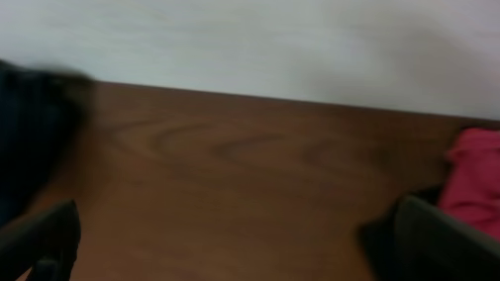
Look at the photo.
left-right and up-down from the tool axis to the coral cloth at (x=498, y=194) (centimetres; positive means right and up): (+29.7, -17.0)
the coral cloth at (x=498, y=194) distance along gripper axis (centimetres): 21.6
